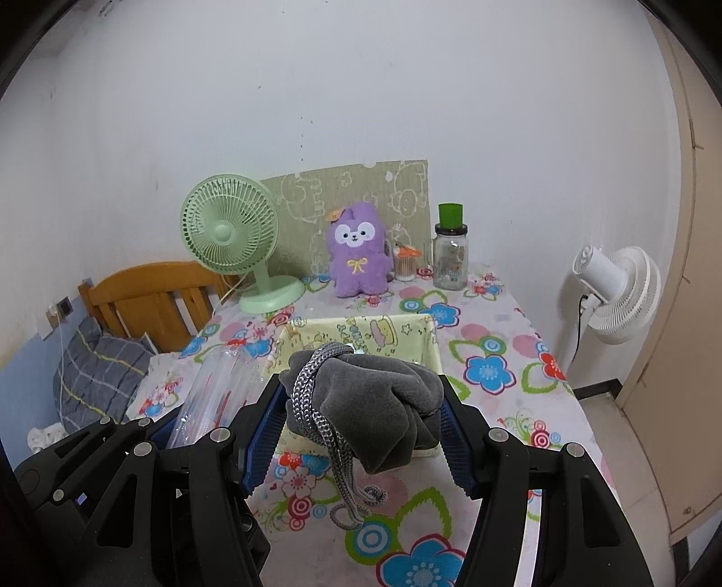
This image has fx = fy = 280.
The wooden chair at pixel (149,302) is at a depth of 81.5 centimeters.
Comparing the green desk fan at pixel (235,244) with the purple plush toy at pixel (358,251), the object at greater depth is the purple plush toy.
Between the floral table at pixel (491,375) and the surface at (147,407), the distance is 57.6 centimeters.
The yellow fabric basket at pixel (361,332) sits 36.7 centimeters from the camera.
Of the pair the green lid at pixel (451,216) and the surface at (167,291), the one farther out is the surface at (167,291).
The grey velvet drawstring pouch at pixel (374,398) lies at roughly 7.7 centimeters from the camera.
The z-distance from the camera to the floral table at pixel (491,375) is 36.5 centimeters.
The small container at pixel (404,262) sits 63.2 centimeters from the camera.
